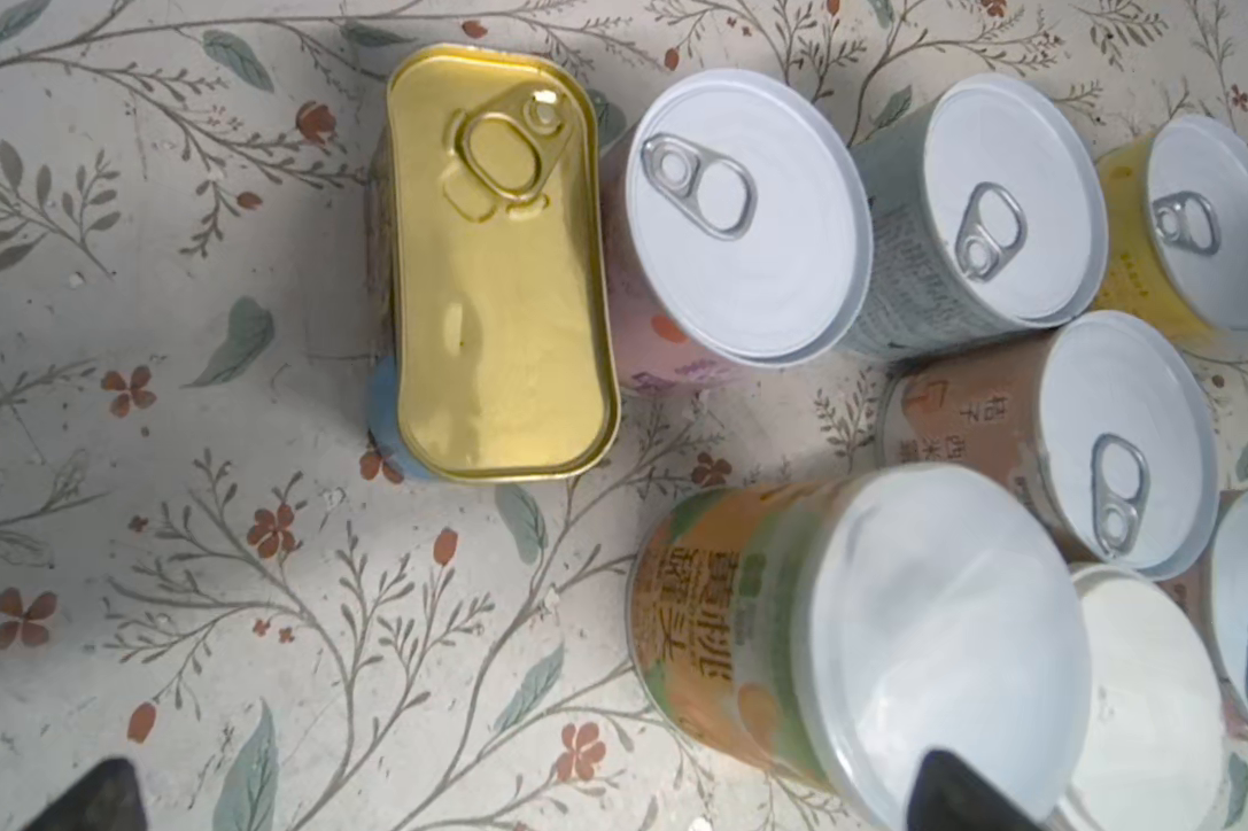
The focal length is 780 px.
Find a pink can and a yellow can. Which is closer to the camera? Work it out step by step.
Pink can: at (739, 233), depth: about 19.7 cm
Yellow can: at (1199, 272), depth: about 25.9 cm
Compare the depths: 19.7 < 25.9
Answer: pink can
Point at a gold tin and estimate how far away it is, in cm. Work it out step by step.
Position in the image: (487, 262)
Edges: (491, 50), (495, 479)
Span in the image = sqrt((495 - 491)^2 + (479 - 50)^2) = 429 px
Real span: about 10.0 cm
Distance from the camera = focal length * real span / span in the image = 780 * 10.0 / 429 = 18.2 cm
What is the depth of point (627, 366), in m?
0.218
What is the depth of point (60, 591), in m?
0.185
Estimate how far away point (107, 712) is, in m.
0.184
